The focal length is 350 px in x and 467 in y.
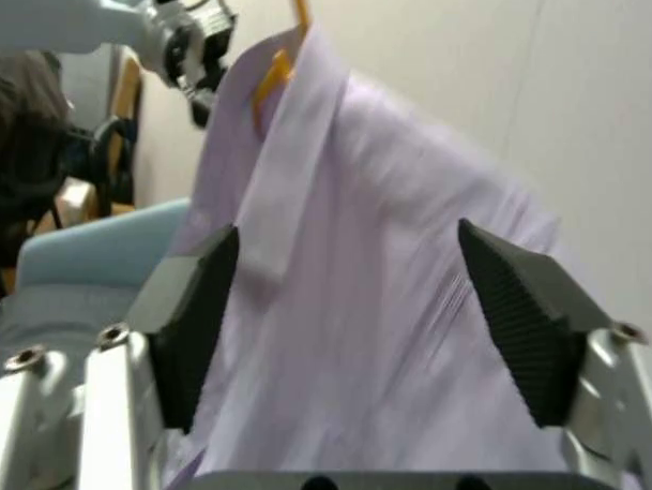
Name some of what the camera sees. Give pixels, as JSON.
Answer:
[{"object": "shirt", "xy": [354, 311]}, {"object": "hanger", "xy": [283, 55]}]

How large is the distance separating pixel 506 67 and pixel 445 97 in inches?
4.75

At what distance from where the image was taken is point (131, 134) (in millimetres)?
2667

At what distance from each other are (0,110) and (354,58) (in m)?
1.432

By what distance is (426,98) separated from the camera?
2.472 ft

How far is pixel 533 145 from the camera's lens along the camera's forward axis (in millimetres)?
585

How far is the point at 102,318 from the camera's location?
1039 mm

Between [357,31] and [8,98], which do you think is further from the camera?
[8,98]

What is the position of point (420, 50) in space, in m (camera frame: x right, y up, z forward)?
(0.210, 0.323, 0.773)

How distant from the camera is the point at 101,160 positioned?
2.356 metres

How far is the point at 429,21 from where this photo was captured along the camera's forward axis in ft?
2.489

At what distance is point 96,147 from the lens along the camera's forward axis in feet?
7.505

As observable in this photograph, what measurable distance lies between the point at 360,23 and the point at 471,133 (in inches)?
16.51

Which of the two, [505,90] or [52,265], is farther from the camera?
[52,265]

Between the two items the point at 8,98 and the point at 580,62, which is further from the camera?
the point at 8,98

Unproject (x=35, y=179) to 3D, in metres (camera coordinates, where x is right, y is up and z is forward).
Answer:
(-1.307, 0.221, 1.523)

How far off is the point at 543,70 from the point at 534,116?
0.189 ft

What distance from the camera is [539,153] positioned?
22.80 inches
